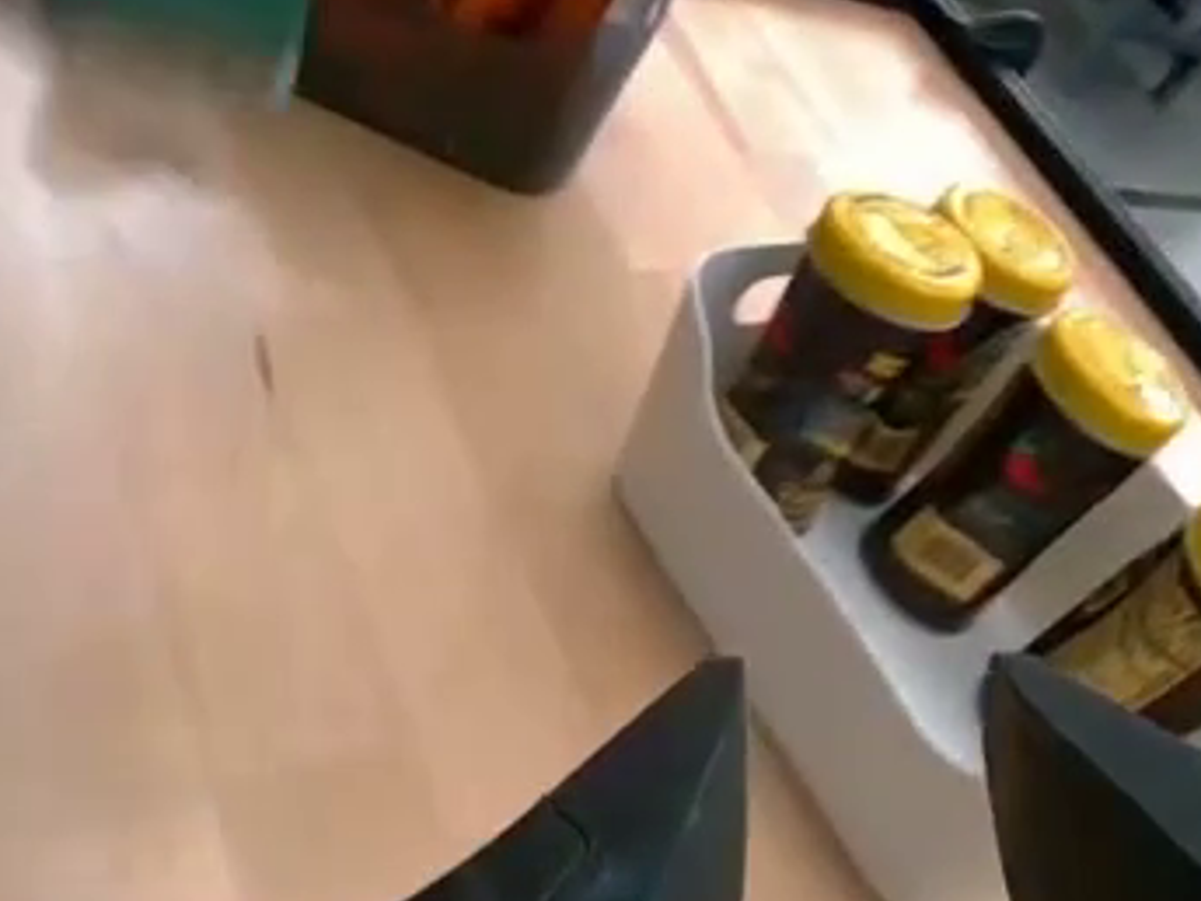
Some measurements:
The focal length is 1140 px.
- Looking at this picture, how long is the jar seen at (1094, 410)? [millimeters] Return JSON.
- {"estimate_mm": 111}
- Give your best guess for how wide the jar seen at (1094, 410) is. [millimeters] Return JSON.
- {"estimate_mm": 40}
- Camera-to-white tray seen at (860, 679) range? [millimeters] Return JSON.
- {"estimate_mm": 292}
